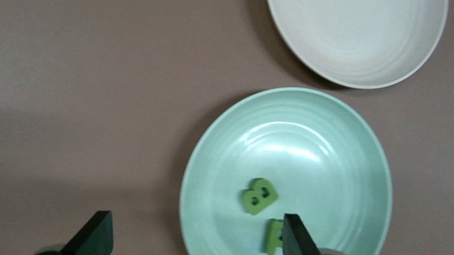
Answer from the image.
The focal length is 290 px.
<question>If this photo were mirrored left to right, would the part of the plate at x=298, y=140 end up on the right half?</question>
<answer>No.</answer>
<question>If the plate at x=298, y=140 were nudged toward the picture's centre line, which way would it travel, right or left?</question>
<answer>Left.</answer>
